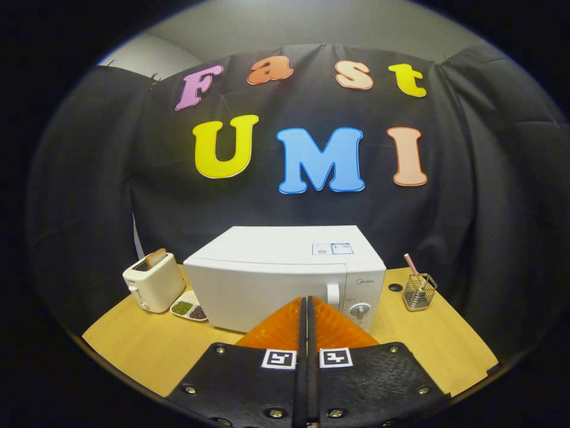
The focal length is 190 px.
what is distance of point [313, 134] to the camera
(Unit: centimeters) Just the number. 71.0
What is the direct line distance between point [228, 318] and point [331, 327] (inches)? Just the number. 14.7
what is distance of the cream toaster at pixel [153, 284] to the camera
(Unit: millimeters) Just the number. 448
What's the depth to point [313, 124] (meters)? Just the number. 0.705
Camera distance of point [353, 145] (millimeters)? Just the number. 690
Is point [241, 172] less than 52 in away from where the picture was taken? Yes.
